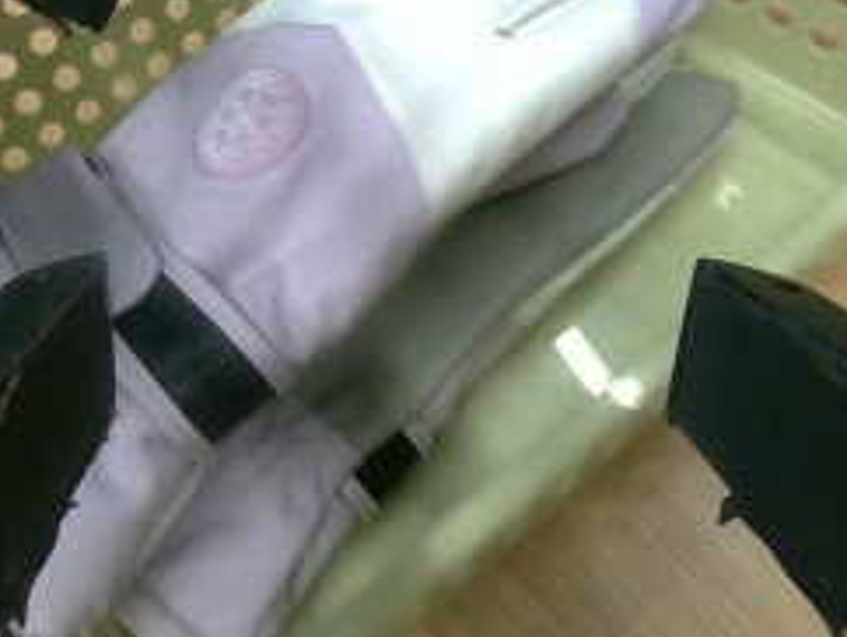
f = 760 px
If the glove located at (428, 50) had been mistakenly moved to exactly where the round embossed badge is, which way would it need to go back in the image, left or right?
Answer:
Right
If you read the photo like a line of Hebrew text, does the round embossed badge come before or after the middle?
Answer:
After
